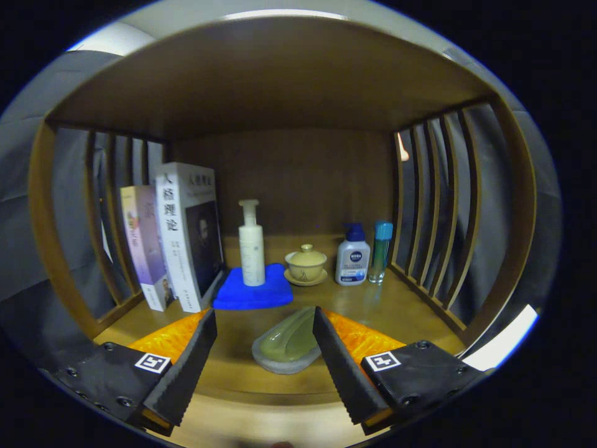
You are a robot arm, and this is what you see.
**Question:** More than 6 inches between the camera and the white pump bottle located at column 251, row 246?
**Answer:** yes

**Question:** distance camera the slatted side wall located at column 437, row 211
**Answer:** 11.0 inches

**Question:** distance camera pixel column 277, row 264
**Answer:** 17.6 inches

